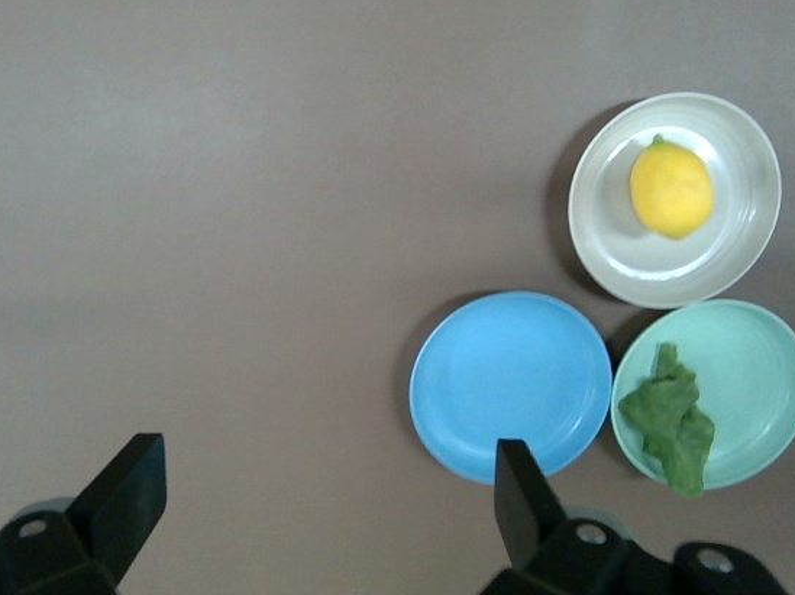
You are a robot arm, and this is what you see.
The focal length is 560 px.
Could you tell me whether the lemon at pixel (669,178) would fit into a gap 30 millimetres wide?
Answer: no
Find the distance between the lemon at pixel (669,178) and the camera.
Answer: I'd say 473 millimetres.
Range to the mint green plate at pixel (749,362)?
Answer: 557 millimetres from the camera.
What's the depth to the blue plate at pixel (514,366)?
Answer: Around 555 millimetres.
